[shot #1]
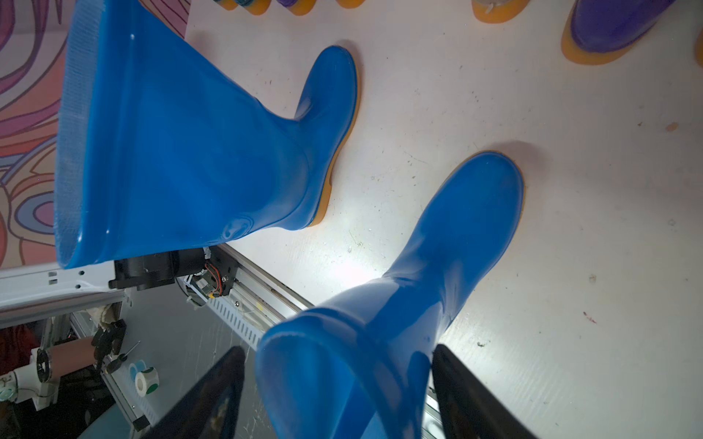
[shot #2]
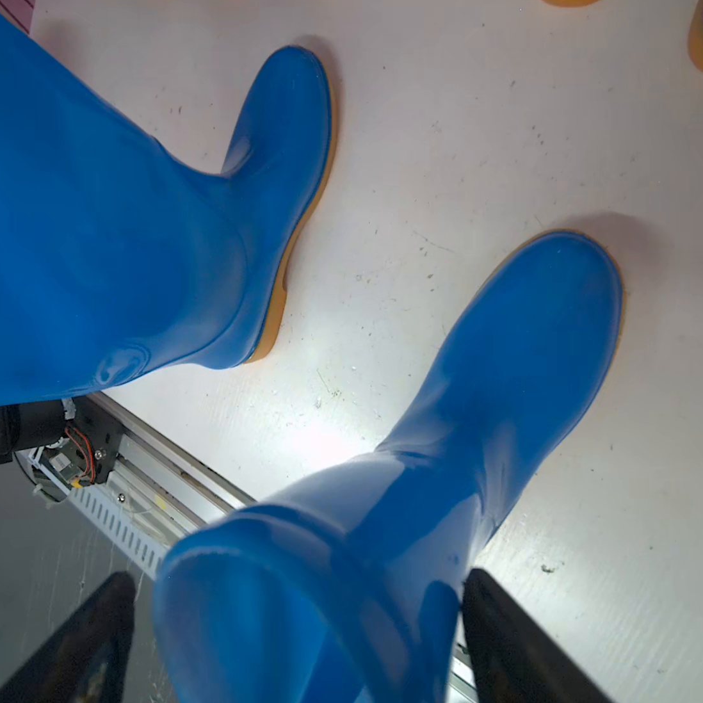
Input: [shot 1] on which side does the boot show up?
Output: left
